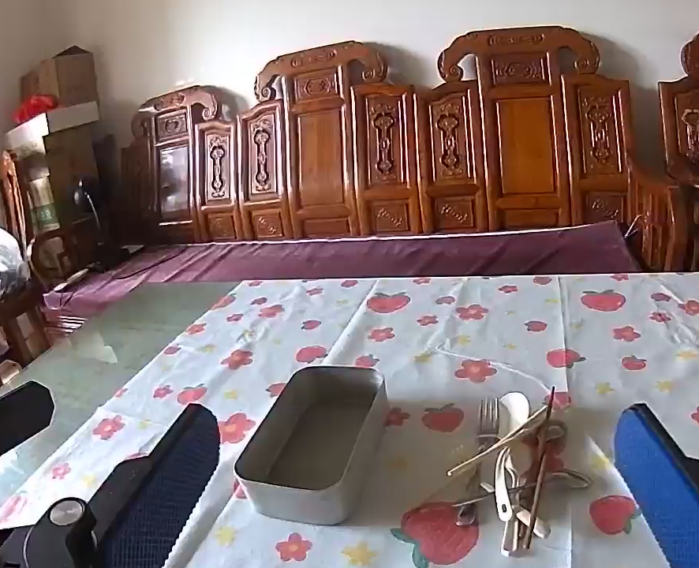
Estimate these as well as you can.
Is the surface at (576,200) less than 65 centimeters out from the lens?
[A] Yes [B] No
[B]
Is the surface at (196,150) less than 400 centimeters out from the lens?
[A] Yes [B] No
[A]
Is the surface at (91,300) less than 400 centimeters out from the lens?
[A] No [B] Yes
[B]
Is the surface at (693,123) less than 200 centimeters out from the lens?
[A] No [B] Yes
[B]
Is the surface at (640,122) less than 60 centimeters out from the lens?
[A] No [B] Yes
[A]
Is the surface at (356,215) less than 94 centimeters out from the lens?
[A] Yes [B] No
[B]
